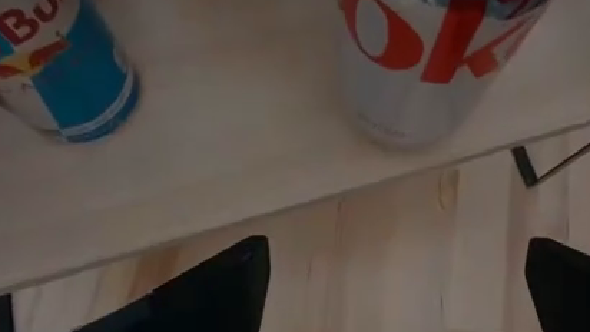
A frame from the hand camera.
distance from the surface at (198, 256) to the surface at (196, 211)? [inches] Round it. 6 in
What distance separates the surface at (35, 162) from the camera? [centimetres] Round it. 23 cm
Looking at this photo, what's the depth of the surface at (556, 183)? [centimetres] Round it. 36 cm
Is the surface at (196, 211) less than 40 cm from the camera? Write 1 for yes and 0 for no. 1
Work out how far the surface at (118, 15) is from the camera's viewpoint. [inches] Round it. 10 in
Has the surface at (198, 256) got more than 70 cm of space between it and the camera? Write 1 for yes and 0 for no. 0
